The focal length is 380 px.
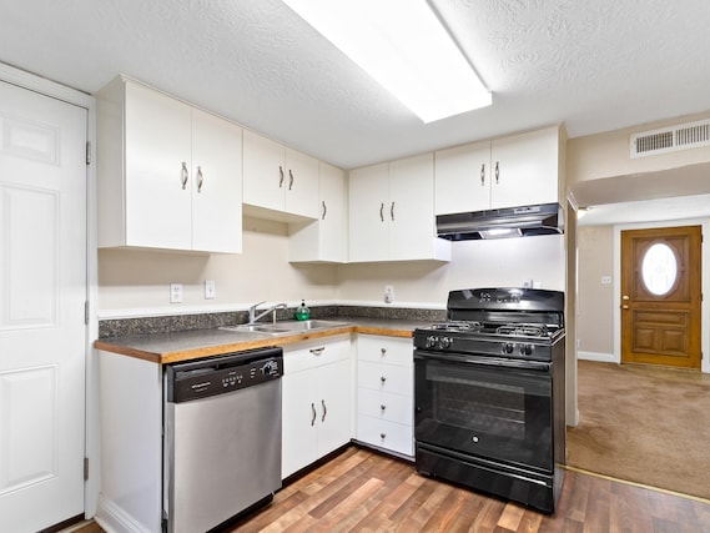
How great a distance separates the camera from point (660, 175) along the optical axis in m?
2.46

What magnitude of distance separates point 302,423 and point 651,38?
254 centimetres

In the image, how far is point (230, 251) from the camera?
2293mm

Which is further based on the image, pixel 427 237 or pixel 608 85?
pixel 427 237

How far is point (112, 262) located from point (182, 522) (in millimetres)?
1343

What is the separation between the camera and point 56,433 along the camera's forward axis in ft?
6.17

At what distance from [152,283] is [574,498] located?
269 cm

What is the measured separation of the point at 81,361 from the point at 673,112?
358cm

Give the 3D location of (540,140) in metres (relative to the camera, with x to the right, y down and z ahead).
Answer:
(1.18, -0.80, 2.39)

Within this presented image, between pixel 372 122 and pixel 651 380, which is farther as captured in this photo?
pixel 651 380

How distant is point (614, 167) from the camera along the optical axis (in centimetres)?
252

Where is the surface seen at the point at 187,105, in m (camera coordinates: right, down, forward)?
(-0.92, -0.88, 2.08)

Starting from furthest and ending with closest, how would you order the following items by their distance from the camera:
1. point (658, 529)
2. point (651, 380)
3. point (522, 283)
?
1. point (651, 380)
2. point (522, 283)
3. point (658, 529)

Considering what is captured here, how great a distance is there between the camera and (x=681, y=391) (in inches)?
169

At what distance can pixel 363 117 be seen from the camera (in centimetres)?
228

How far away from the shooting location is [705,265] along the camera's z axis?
5.23 m

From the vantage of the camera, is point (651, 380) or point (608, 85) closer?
point (608, 85)

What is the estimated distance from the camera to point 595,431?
3.06 metres

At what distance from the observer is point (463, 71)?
175 cm

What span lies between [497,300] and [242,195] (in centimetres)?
186

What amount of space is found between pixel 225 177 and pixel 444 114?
133 centimetres

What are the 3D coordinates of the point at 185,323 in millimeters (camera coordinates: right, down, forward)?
(-1057, 357, 2368)

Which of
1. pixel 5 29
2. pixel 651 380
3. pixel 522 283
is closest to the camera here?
pixel 5 29
